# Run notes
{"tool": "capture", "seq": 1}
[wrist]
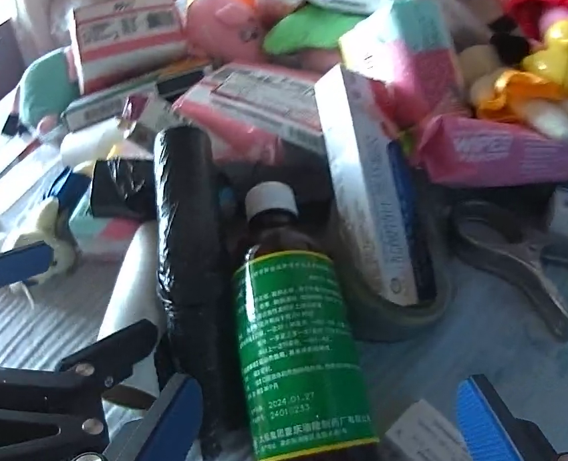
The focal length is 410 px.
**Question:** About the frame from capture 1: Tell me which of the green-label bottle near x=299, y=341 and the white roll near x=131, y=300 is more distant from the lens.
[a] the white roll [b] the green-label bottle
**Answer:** a

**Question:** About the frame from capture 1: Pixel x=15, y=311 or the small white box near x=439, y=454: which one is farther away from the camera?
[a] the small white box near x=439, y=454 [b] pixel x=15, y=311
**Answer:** b

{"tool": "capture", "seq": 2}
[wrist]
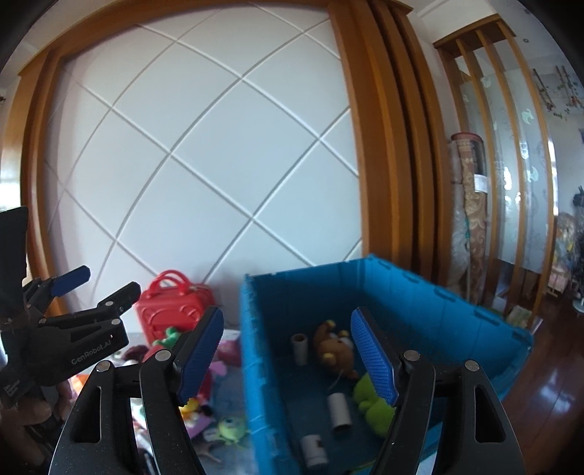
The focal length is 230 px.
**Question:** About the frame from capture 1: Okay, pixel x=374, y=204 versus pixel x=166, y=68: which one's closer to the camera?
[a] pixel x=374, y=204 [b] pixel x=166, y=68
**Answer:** a

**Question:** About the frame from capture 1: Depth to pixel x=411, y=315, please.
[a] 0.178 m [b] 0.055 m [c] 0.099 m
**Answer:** a

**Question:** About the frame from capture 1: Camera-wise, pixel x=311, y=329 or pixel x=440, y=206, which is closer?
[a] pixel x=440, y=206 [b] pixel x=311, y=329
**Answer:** b

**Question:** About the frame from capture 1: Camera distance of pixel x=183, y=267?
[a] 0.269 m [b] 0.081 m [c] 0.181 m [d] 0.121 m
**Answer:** c

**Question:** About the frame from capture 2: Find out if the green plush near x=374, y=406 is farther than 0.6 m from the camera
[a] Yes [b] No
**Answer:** b

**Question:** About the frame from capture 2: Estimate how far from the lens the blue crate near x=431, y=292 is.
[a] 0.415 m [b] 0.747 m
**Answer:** a

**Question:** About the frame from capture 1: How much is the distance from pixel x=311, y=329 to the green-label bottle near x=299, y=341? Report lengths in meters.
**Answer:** 0.007 m

